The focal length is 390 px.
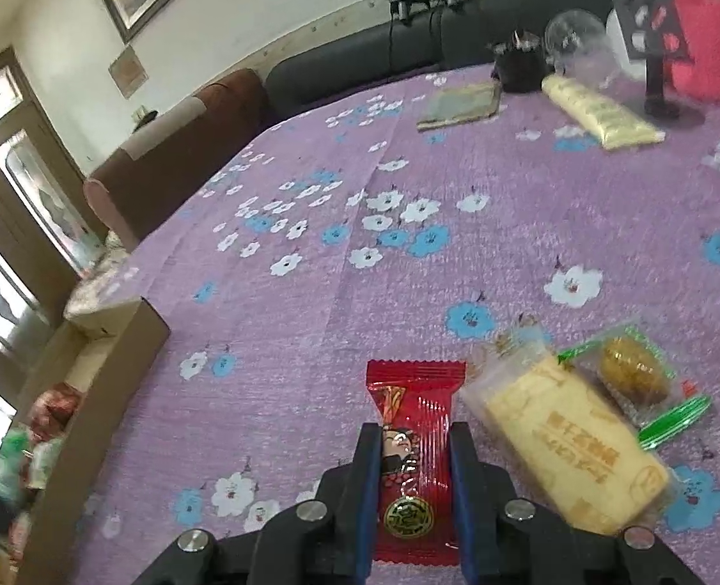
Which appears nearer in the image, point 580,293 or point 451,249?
point 580,293

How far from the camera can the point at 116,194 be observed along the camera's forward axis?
1.173m

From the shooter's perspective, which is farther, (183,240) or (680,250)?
(183,240)

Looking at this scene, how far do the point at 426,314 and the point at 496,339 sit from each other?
4.0 cm

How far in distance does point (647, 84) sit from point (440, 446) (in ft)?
1.176

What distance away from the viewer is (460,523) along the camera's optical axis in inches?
2.97

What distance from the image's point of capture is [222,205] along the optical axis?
0.474 meters

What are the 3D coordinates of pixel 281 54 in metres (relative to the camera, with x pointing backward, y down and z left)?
(-1.623, -1.144, 0.414)

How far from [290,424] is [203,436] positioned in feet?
0.198

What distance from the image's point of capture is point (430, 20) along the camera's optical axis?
3.746 feet

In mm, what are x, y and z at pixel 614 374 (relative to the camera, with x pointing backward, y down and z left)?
(-106, 25, -81)

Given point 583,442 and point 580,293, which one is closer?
point 583,442

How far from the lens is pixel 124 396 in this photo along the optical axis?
0.249m

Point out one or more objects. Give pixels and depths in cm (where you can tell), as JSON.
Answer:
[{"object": "brown snack", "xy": [635, 376], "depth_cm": 10.0}, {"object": "long pale biscuit packet", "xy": [571, 443], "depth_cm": 10.2}, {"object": "glass", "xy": [575, 43]}, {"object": "pink bottle", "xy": [703, 27]}, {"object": "dark sofa", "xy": [354, 66], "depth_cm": 133.5}, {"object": "notebook", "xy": [460, 105], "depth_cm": 37.8}]

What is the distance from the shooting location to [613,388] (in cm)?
10.4

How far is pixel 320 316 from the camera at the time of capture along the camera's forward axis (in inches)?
8.68

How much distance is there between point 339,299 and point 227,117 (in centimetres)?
166.3

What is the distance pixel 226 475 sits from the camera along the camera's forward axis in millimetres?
168
